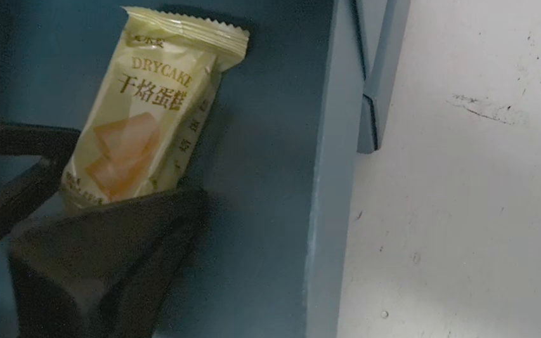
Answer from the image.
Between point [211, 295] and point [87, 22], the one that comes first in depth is point [211, 295].
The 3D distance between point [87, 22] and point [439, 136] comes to 186 mm.
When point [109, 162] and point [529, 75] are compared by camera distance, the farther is point [529, 75].
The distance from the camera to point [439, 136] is 226 mm.
